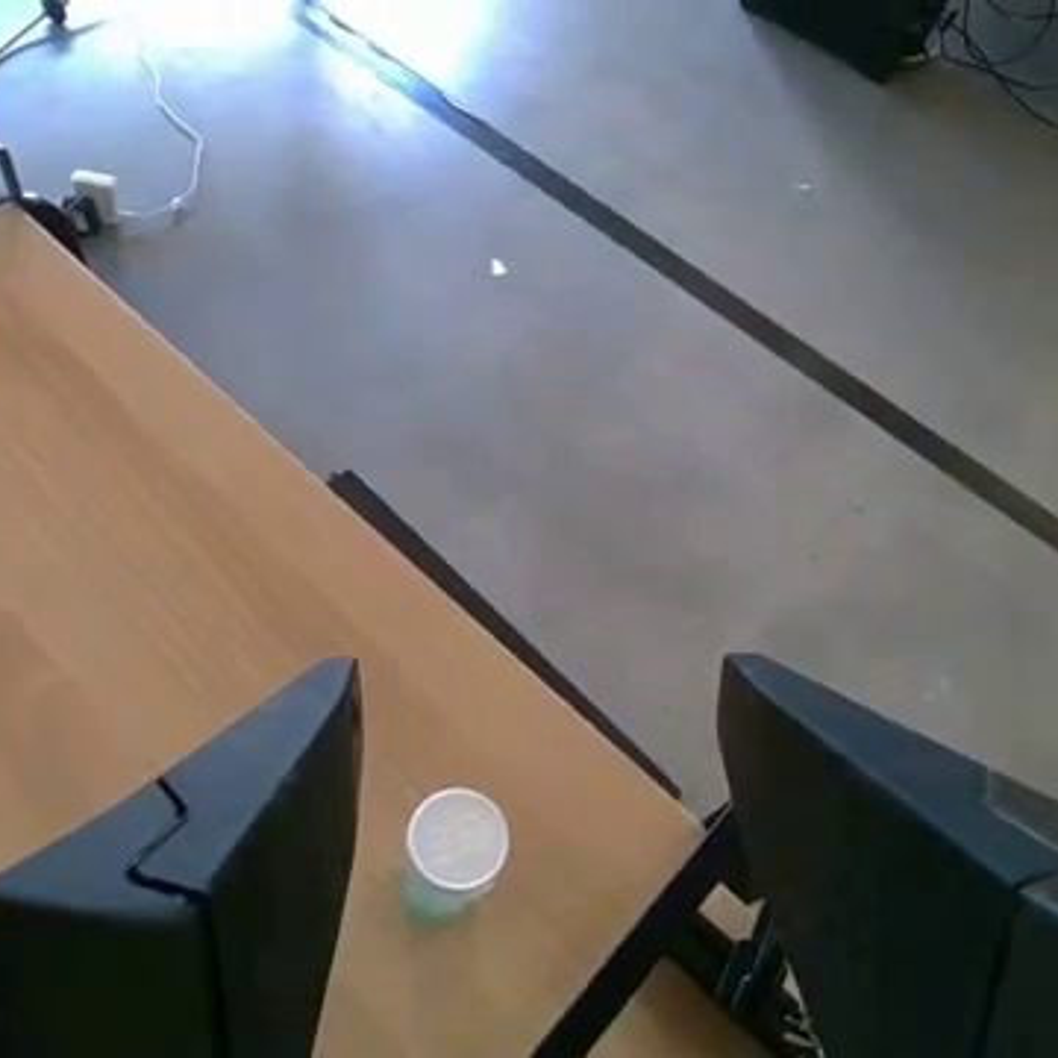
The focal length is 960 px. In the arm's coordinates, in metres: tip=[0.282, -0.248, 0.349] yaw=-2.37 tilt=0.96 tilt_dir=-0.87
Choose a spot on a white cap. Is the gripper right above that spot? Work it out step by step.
White cap: at (456, 836)
Spot straight below the gripper: (427, 993)
Offset right in the picture: about 0.002 m
Offset up in the picture: about 0.028 m
Picture right, in the arm's axes = (cos(yaw), sin(yaw)) = (cos(-2.37), sin(-2.37)) = (-0.717, -0.697)
Picture up, in the arm's axes = (-sin(yaw), cos(yaw)) = (0.697, -0.717)
Move = offset right * picture right + offset up * picture up = 0.002 * (-0.717, -0.697) + 0.028 * (0.697, -0.717) = (0.018, -0.021) m
New position = tip + move = (0.282, -0.248) + (0.018, -0.021) = (0.300, -0.269) m
Length of the move = sqrt(0.018^2 + (-0.021)^2) = 0.028 m
Lined up (within 0.02 m)? 0.028 >= 0.02, so no
